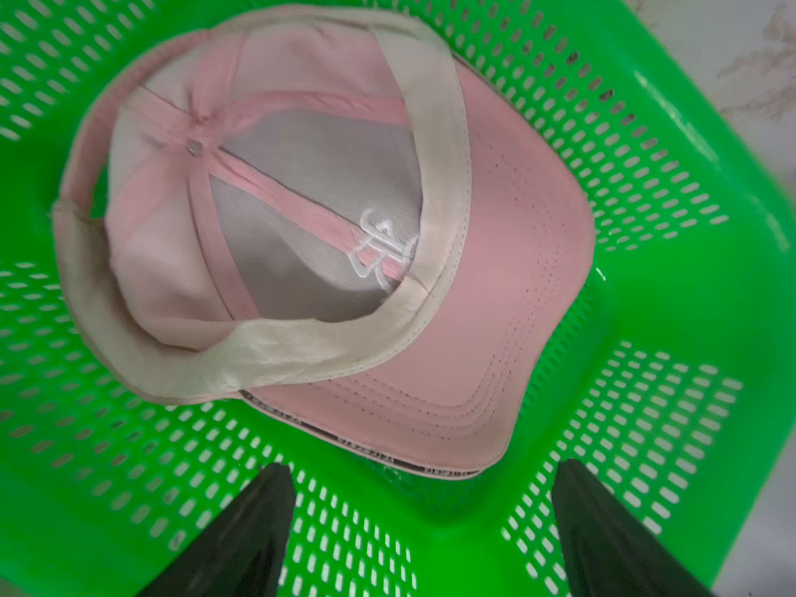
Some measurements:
Where does the pink baseball cap located at x=501, y=271 sit, left or right, with respect to the gripper? Reply in plain English. -> The answer is right.
the move, not forward, that aims the claw at the green basket located at x=692, y=182? Give it in centimetres. Reply in plain English. -> Needs 12.7 centimeters to the right and 4.9 centimeters up to point at the green basket located at x=692, y=182.
How far does the hand have to reach forward to get level with the green basket located at x=692, y=182? Give it in centimetres. Reply in plain English. -> The green basket located at x=692, y=182: 10.7 centimeters.
How far must the end effector move forward until its tips are level with the pink baseball cap located at x=501, y=271? Give it in centimetres. Reply in plain English. -> Around 12.5 centimeters forward.
